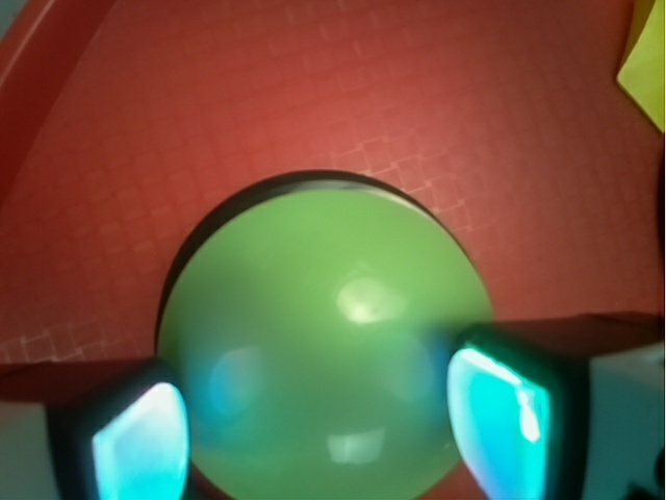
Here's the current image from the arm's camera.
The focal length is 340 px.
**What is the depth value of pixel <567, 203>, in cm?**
10.4 centimetres

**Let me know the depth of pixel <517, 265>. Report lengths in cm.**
10.2 centimetres

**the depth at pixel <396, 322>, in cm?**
6.8 centimetres

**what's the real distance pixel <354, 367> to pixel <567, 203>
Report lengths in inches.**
3.5 inches

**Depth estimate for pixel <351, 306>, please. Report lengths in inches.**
2.7 inches

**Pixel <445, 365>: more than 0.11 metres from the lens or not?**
No

